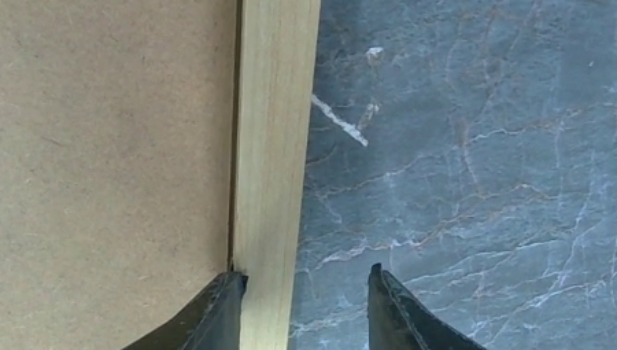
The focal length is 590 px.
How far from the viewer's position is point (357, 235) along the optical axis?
16.6 cm

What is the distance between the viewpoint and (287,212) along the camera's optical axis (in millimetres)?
143

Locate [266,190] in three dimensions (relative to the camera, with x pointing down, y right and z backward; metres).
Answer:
(0.004, -0.010, -0.140)

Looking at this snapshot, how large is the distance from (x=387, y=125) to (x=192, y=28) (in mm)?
55

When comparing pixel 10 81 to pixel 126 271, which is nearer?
pixel 10 81

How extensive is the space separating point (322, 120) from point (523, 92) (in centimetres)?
5.4

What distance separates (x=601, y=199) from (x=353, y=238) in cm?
7.7

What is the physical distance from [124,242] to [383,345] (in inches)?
2.79

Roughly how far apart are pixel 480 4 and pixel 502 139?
37 millimetres

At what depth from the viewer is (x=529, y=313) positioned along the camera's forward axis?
0.629ft

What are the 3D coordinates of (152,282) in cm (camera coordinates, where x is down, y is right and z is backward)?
(2.8, -4.0, -15.3)

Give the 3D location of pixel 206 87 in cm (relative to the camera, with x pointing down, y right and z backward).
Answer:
(-1.9, -2.3, -13.4)

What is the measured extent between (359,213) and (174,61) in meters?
0.065

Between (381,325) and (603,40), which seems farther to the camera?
(603,40)

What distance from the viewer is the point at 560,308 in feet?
0.633

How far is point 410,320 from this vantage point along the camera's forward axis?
104mm

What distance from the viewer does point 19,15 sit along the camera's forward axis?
0.120m

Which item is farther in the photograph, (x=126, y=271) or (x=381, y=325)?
(x=126, y=271)

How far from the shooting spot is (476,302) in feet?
0.608

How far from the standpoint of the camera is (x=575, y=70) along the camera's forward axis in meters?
0.157

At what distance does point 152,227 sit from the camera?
0.479ft
